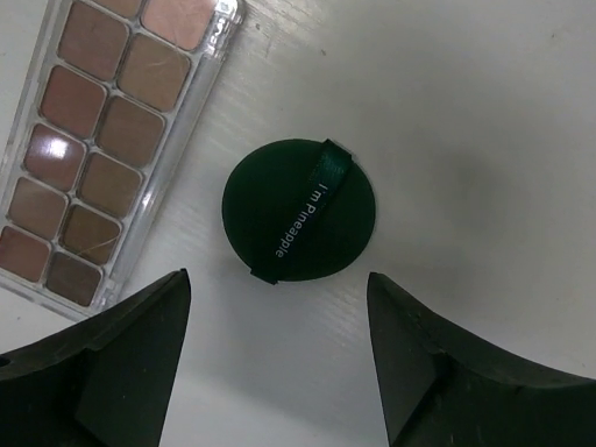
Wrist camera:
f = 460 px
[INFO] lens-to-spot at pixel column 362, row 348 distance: 0.18 m
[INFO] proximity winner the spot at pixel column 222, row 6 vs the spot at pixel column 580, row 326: the spot at pixel column 222, row 6
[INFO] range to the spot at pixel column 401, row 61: 0.14 m
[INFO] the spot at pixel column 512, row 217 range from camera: 0.16 m
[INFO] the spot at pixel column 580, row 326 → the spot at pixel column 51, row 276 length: 0.20 m
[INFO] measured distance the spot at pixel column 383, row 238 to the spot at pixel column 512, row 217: 0.04 m
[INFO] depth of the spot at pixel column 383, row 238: 0.16 m
